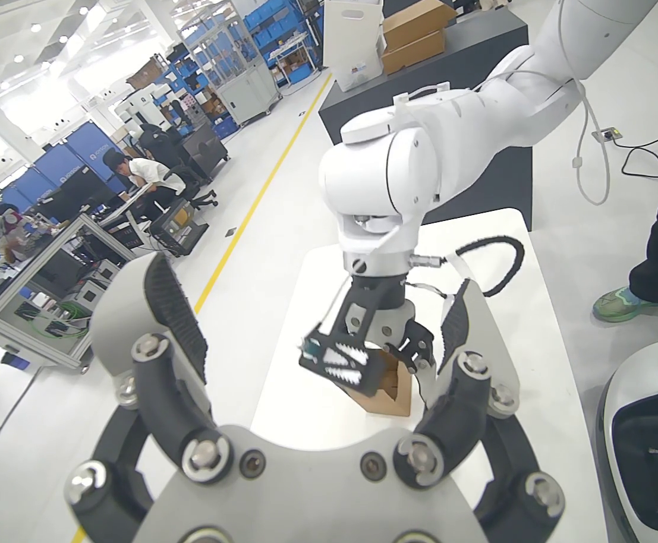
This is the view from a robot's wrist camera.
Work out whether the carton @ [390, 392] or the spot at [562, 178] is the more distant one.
spot at [562, 178]
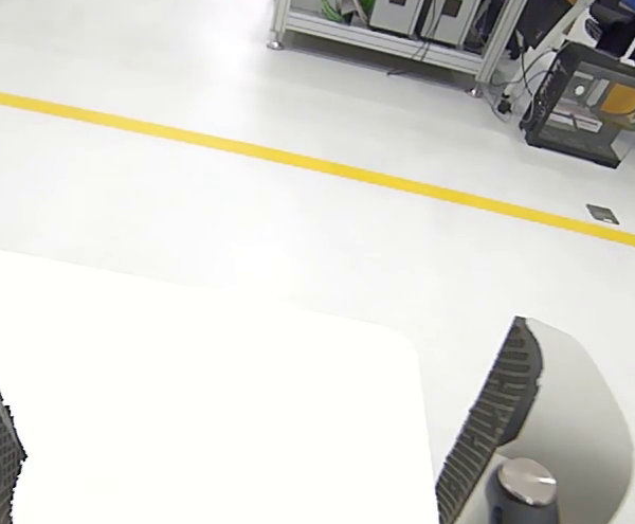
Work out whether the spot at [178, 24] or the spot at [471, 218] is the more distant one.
spot at [178, 24]
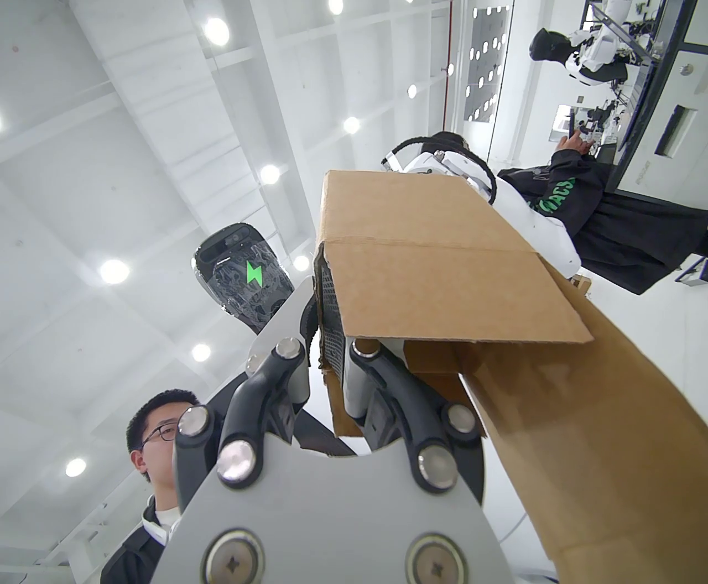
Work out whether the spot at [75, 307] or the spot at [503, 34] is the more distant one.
spot at [503, 34]
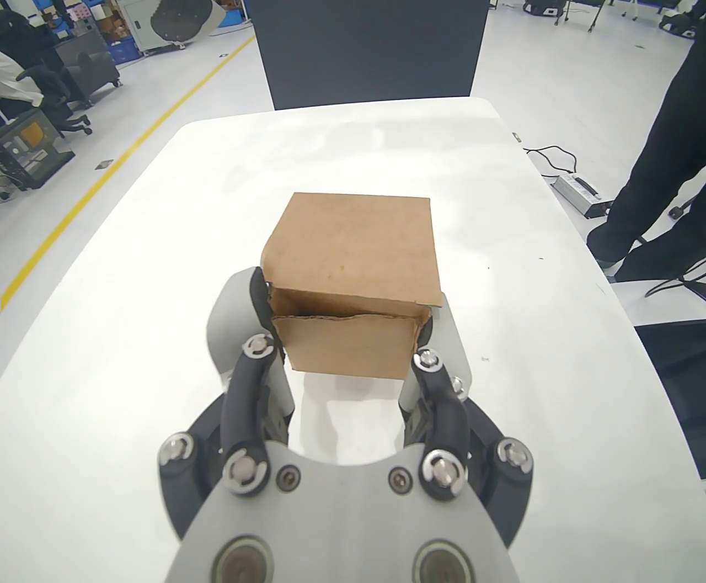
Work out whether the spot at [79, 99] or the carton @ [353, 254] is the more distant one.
spot at [79, 99]
